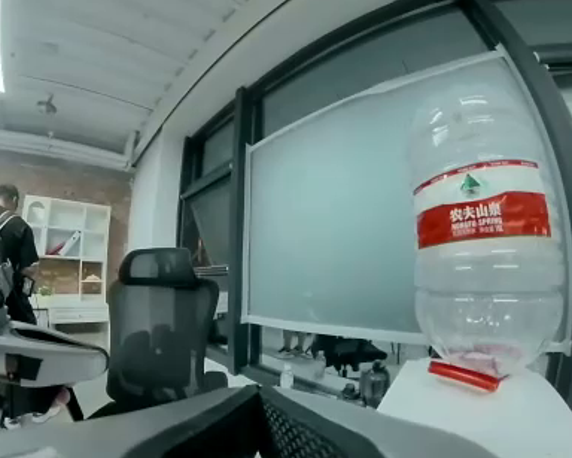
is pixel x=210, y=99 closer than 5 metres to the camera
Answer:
yep
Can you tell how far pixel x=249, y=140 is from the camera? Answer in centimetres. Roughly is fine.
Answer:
The estimated depth of pixel x=249, y=140 from the camera is 165 centimetres.
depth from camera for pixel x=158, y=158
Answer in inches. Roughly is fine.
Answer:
In camera coordinates, pixel x=158, y=158 has a depth of 79 inches.
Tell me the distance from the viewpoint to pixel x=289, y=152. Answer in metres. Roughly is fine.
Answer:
Looking through the camera, pixel x=289, y=152 is about 1.38 metres away.
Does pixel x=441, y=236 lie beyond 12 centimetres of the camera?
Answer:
yep
